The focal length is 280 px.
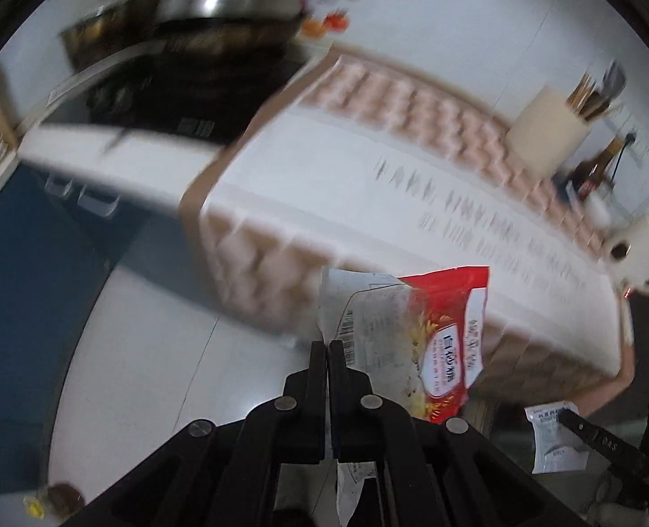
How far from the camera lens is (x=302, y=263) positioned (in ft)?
1.185

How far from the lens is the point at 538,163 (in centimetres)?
47.4

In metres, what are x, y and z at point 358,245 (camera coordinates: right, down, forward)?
(0.043, -0.023, 0.347)

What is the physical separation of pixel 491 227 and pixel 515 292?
0.388ft

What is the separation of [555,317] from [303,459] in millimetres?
494

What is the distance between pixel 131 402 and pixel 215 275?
737mm

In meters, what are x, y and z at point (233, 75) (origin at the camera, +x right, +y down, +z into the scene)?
(-0.155, -0.323, 0.377)

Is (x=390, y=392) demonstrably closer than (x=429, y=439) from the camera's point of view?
No

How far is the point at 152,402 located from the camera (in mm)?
750

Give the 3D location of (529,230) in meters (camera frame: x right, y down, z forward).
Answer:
(0.396, -0.065, 0.428)

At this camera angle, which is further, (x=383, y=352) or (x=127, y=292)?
(x=127, y=292)

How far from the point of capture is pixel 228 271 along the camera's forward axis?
444mm

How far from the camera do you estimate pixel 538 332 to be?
332 millimetres

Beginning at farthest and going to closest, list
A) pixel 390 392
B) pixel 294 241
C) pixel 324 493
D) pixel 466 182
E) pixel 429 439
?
pixel 324 493, pixel 466 182, pixel 294 241, pixel 390 392, pixel 429 439

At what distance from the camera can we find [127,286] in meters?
0.920

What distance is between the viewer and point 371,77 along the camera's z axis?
0.589 meters

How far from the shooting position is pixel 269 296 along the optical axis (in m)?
0.466

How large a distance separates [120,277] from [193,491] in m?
1.206

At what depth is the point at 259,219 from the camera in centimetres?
34.2

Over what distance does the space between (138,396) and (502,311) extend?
1.089 metres

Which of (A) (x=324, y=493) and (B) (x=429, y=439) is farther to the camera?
(A) (x=324, y=493)

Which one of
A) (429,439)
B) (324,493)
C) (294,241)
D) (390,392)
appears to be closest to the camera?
(429,439)

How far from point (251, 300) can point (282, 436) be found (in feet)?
1.482
